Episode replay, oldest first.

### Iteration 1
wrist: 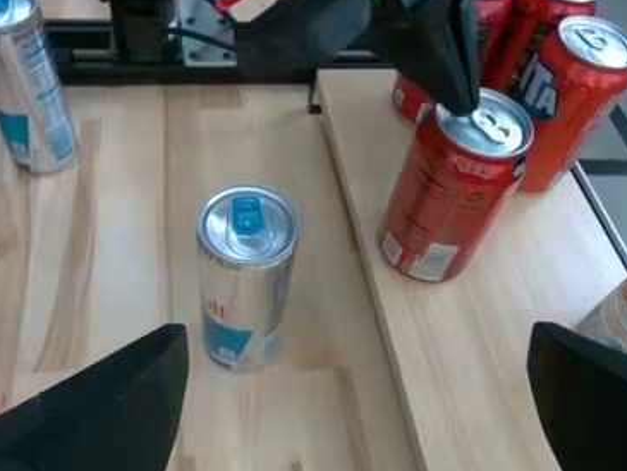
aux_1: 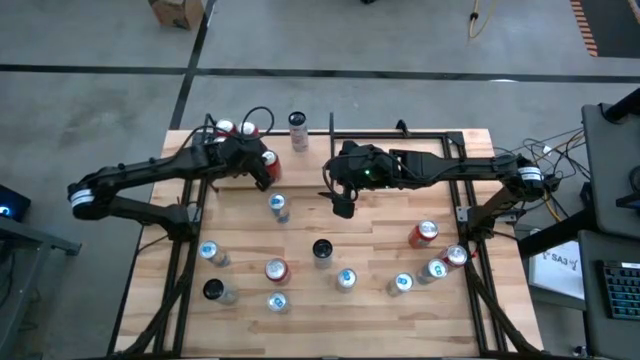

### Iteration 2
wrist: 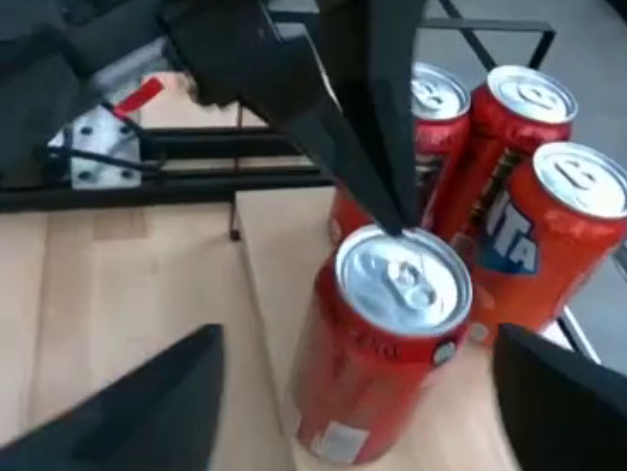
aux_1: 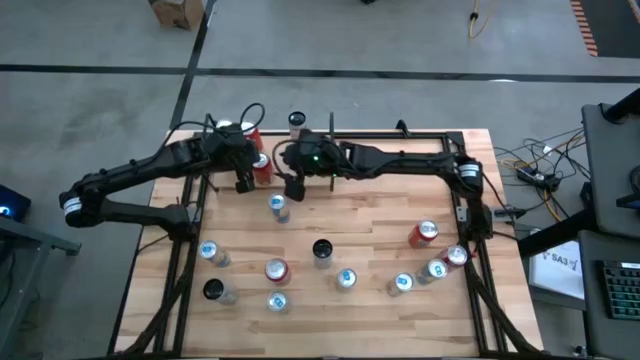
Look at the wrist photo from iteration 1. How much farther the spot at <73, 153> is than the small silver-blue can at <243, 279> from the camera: 177 millimetres.
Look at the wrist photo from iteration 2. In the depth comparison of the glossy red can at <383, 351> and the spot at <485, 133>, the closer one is the glossy red can at <383, 351>.
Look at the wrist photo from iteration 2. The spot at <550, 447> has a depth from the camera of 84 millimetres.
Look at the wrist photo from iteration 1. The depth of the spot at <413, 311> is 367 millimetres.
